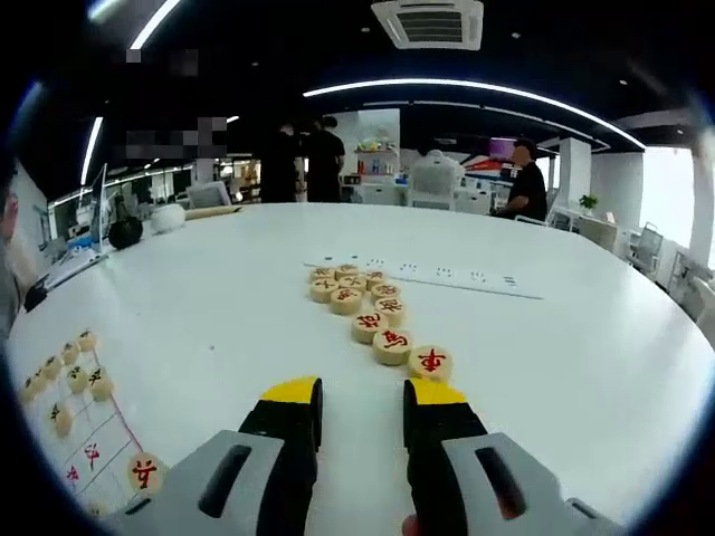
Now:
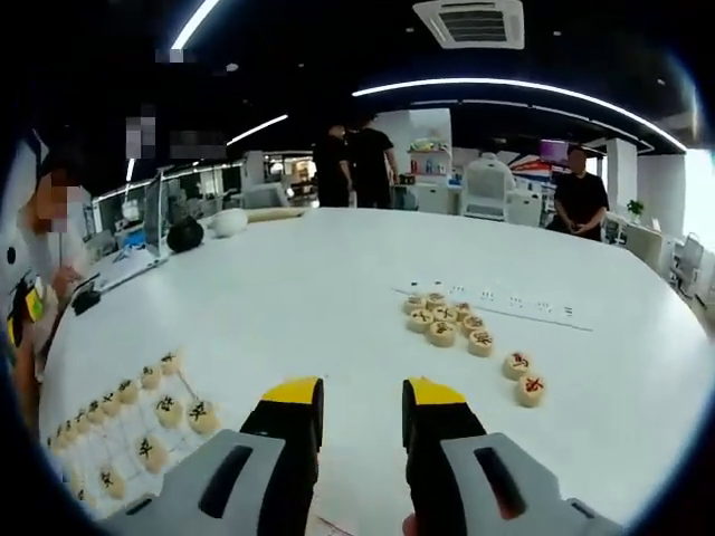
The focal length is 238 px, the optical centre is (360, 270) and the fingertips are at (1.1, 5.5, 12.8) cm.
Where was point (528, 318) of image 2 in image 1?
[460, 288]
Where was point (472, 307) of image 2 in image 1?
[386, 276]
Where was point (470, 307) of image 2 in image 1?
[384, 276]
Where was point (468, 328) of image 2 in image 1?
[377, 296]
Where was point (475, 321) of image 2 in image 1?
[387, 288]
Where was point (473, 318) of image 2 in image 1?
[385, 287]
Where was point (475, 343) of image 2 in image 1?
[381, 310]
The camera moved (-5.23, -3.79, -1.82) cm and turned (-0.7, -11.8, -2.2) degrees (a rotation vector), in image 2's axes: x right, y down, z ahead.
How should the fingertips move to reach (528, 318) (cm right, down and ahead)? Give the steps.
In image 1: (460, 288)
Lens distortion: too large to triangulate
Depth by eye: about 22.8 cm
Right of the camera: about 20.1 cm
Down from the camera: about 5.7 cm
From the fingertips = (right, down, depth) - fingertips = (20.1, 5.7, 22.8) - (1.1, 5.5, 12.8) = (19.0, 0.2, 10.0) cm
Would the fingertips close on that exact spot? no
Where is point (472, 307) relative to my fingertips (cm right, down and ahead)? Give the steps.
In image 1: (386, 276)
Lens distortion: too large to triangulate
Depth by eye: about 26.4 cm
Right of the camera: about 13.5 cm
Down from the camera: about 4.5 cm
From the fingertips = (right, down, depth) - fingertips = (13.5, 4.5, 26.4) - (1.1, 5.5, 12.8) = (12.4, -1.0, 13.6) cm
Would the fingertips close on that exact spot? no
